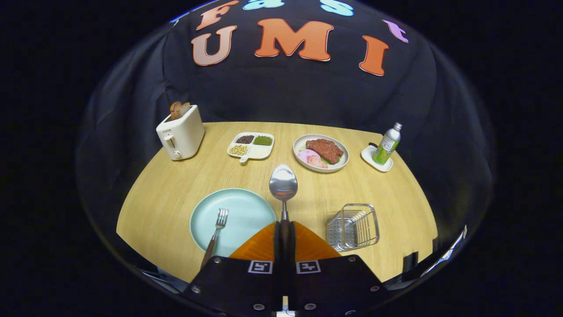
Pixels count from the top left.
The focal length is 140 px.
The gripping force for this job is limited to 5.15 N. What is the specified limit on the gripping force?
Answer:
The gripping force is limited to 5.15 N.
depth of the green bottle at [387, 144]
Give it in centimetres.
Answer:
40.6 centimetres
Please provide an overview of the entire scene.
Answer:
A fisheye view shows a light wooden table set with a toaster, a divided dish of food, a plate of food, a bottle, a wire basket, and a pale plate. A fork and a spoon are also visible near the gripper at the bottom. Behind the table, large colorful letters are displayed against a dark backdrop.
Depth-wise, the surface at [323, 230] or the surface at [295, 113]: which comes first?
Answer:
the surface at [323, 230]
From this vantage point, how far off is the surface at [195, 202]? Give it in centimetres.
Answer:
32.4 centimetres
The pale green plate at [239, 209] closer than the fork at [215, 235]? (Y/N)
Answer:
N
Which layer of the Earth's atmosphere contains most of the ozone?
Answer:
The stratosphere
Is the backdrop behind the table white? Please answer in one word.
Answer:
No
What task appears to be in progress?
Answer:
Preparing or arranging a meal
